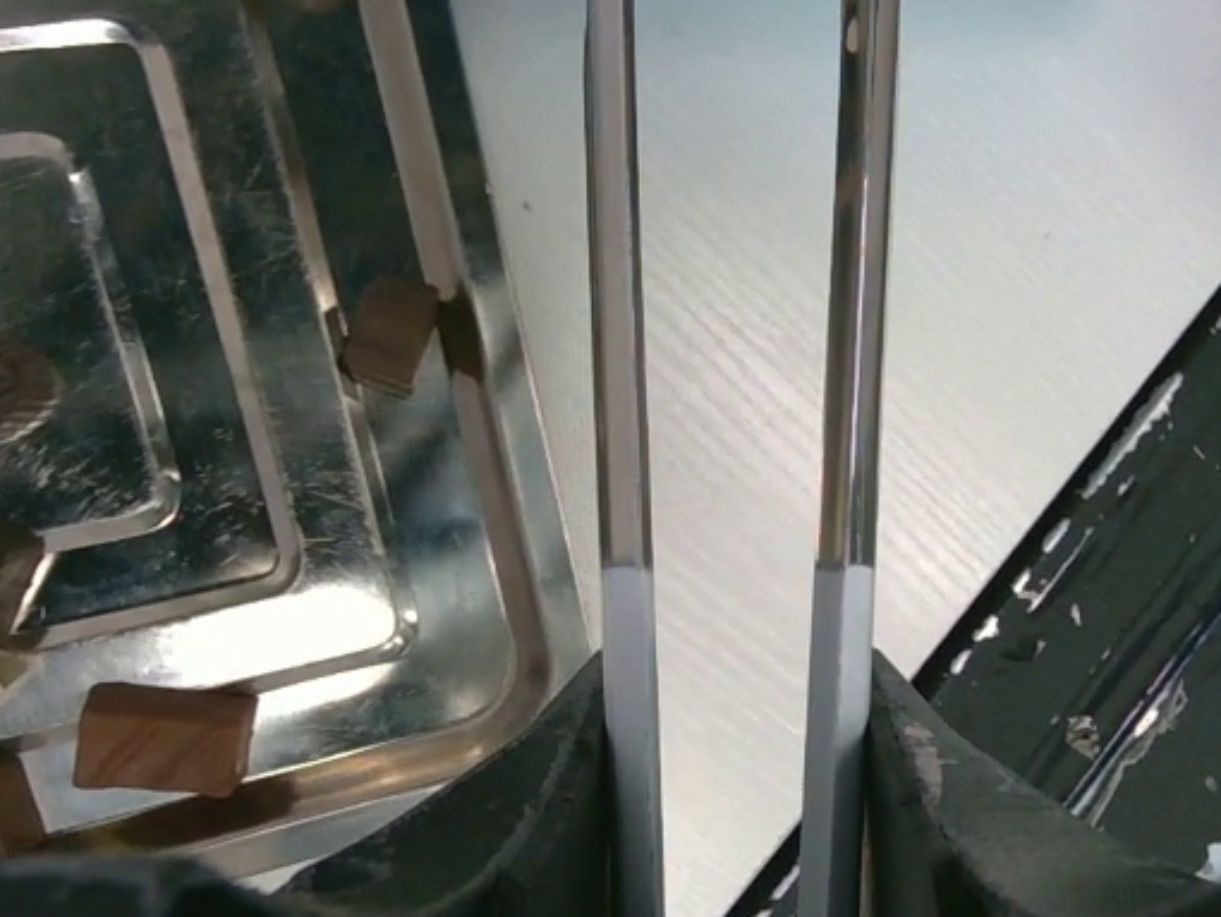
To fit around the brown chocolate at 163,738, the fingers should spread 2 cm.
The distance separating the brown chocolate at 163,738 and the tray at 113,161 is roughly 13 cm.
